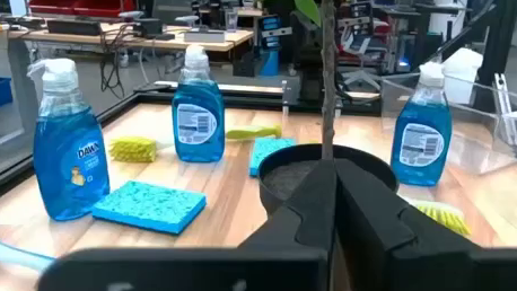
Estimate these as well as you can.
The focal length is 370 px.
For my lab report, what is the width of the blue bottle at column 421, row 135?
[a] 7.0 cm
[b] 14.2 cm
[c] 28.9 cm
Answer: [a]
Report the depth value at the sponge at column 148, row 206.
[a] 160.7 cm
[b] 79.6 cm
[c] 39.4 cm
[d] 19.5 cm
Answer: [c]
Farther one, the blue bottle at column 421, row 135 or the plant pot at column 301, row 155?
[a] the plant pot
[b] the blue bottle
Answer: [b]
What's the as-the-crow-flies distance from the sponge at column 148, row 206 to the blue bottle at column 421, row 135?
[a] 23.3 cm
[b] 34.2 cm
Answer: [b]
